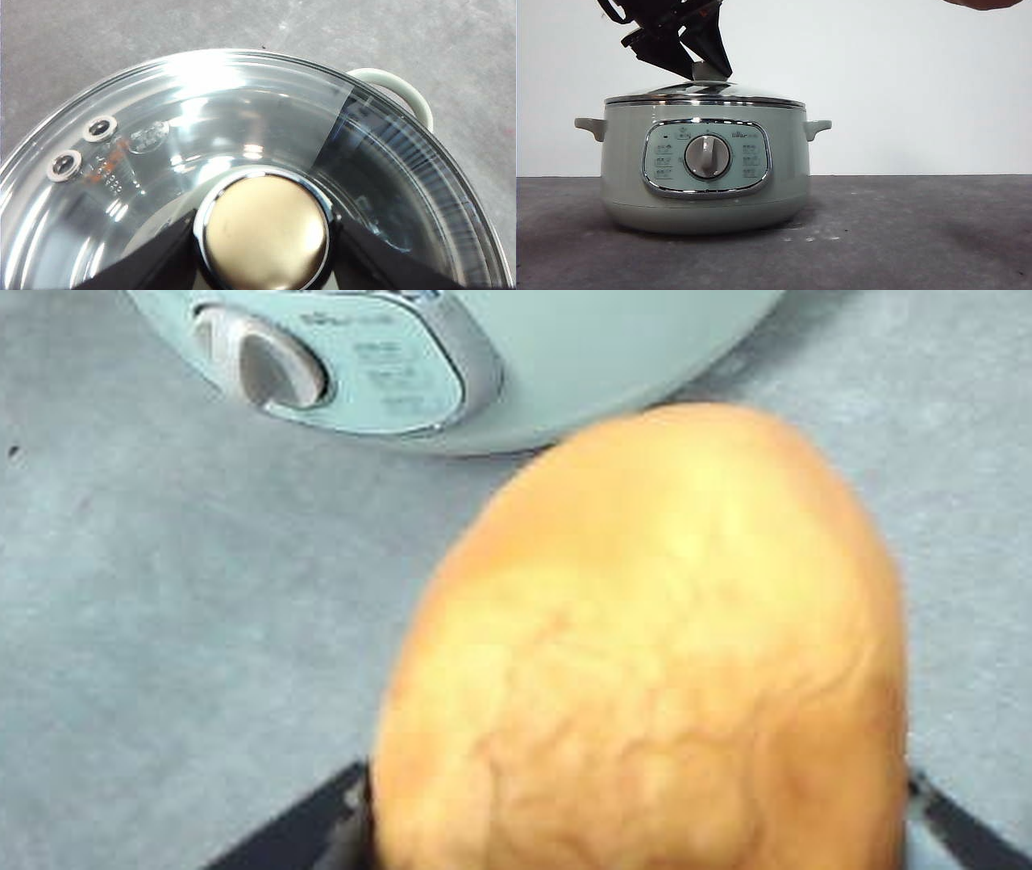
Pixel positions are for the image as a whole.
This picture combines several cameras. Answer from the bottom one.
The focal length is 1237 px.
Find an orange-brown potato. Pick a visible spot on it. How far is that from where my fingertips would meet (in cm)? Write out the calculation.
Where the fingertips would meet: at (643, 792), depth ≈ 13.4 cm
Orange-brown potato: at (637, 779), depth ≈ 9.6 cm
Forward = object depth - fingertip depth = 9.6 - 13.4 = -3.8 cm
Right of the fingertips ≈ 0.0 cm
Down from the fingertips ≈ -0.8 cm
Straight-line distance = √(forward² + right² + down²) = √((-3.8)² + 0.0² + (-0.8)²) = 3.9 cm
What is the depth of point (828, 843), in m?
0.10
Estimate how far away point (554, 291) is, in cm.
33.7
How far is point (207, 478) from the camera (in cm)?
44.2
